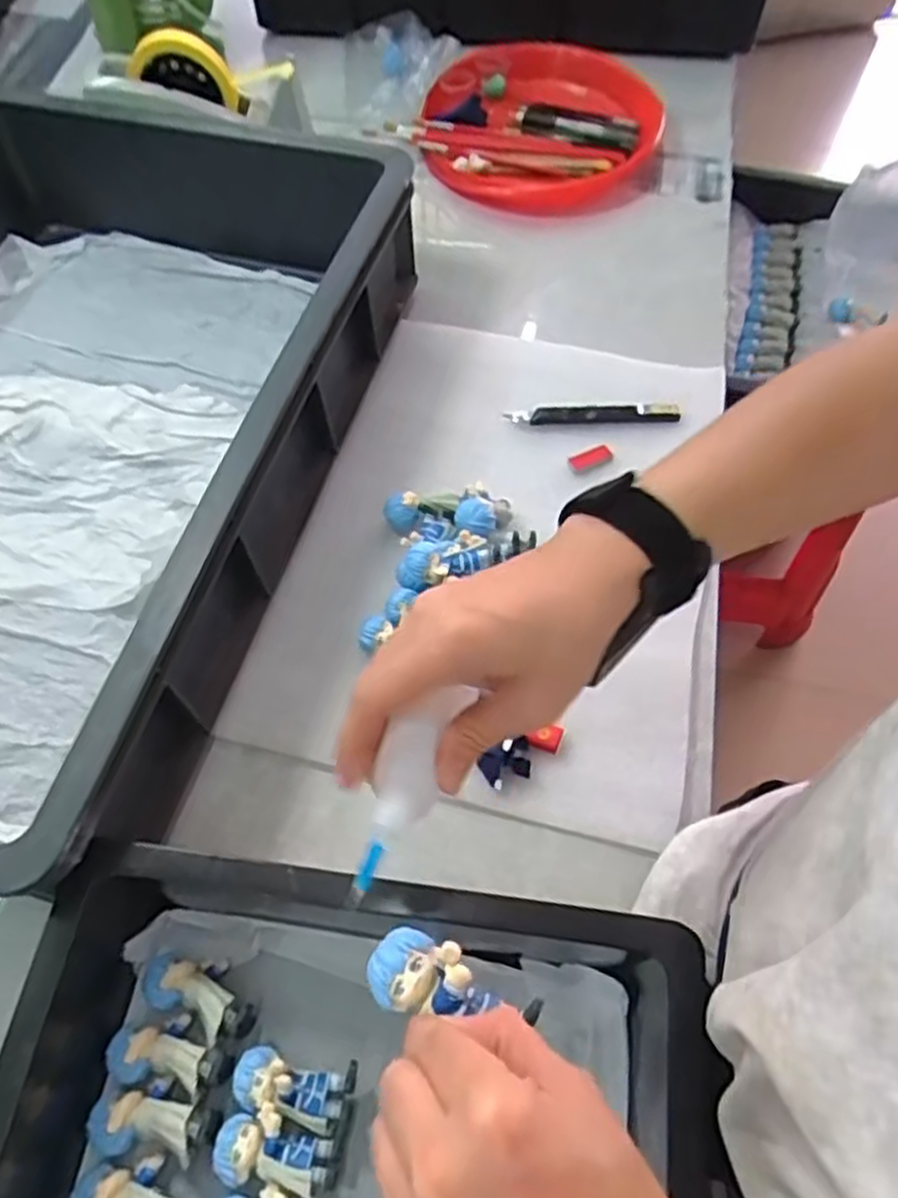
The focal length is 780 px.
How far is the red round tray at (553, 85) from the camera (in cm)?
81.9
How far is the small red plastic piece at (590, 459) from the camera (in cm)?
61.9
